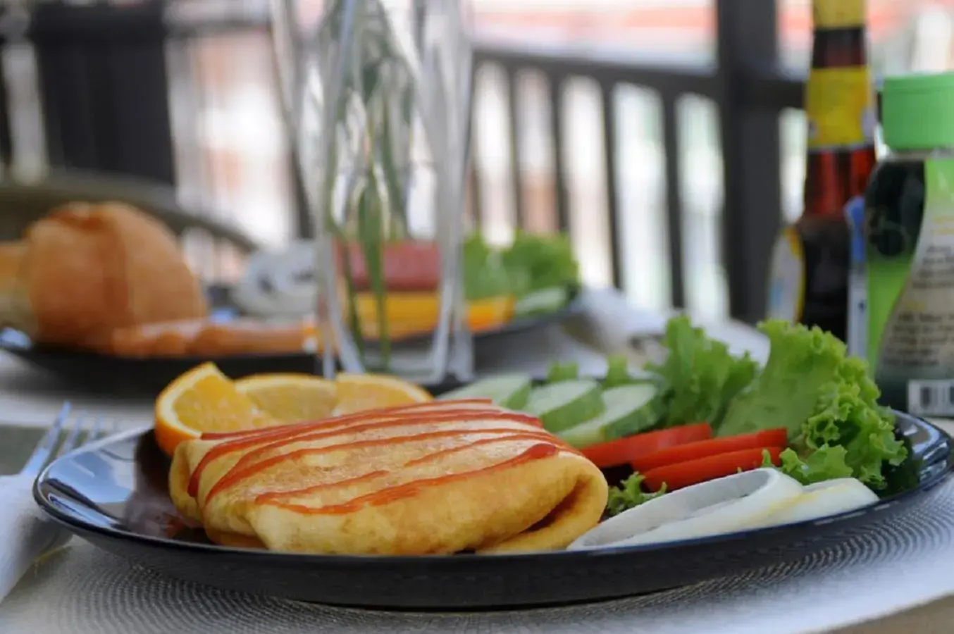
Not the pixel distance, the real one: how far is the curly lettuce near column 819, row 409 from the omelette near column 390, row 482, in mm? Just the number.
170
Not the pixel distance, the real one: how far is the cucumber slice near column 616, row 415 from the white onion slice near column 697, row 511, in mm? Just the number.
121
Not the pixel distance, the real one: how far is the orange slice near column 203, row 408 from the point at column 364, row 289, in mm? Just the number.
165
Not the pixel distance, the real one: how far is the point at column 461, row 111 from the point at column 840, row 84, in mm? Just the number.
185
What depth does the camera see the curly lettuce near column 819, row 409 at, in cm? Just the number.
70.0
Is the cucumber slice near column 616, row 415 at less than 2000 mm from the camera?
Yes
